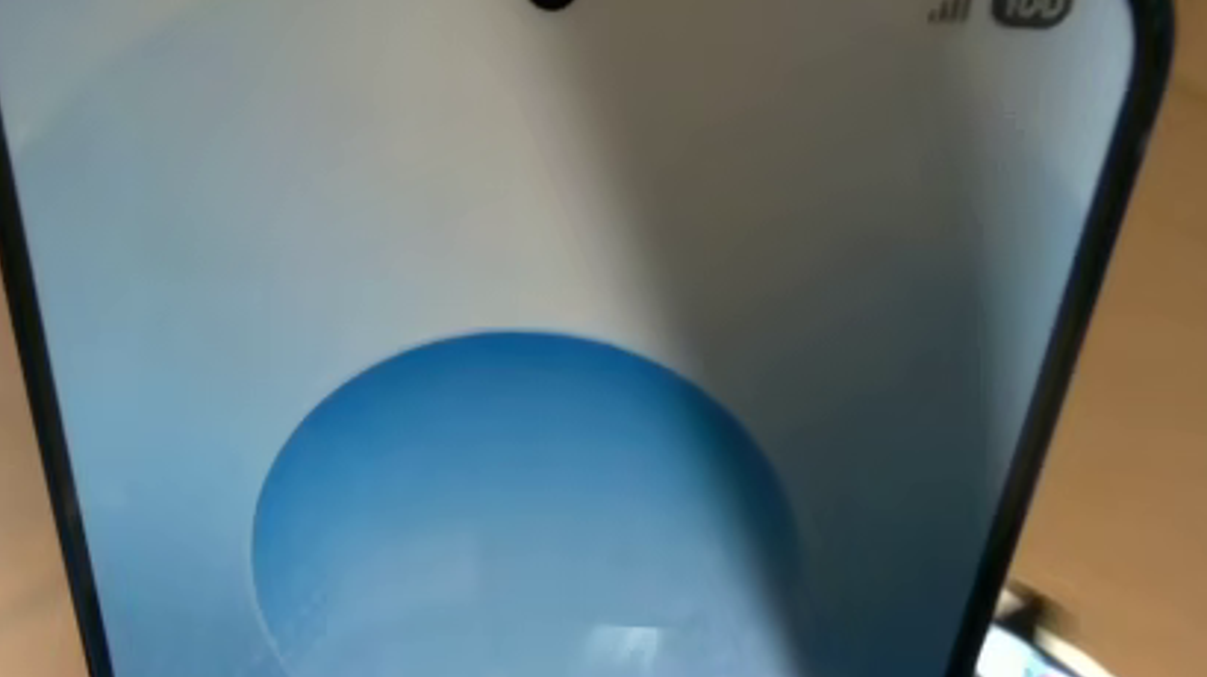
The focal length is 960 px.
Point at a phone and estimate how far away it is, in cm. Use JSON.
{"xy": [557, 222], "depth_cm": 6.9}
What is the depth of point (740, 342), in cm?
7.2
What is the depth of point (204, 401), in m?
0.075
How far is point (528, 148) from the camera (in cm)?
6.7
